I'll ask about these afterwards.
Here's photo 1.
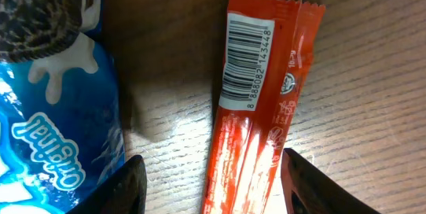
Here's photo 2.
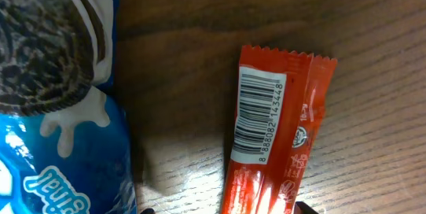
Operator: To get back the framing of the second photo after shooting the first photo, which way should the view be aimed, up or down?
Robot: up
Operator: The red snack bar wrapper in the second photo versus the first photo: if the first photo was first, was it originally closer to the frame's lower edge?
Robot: no
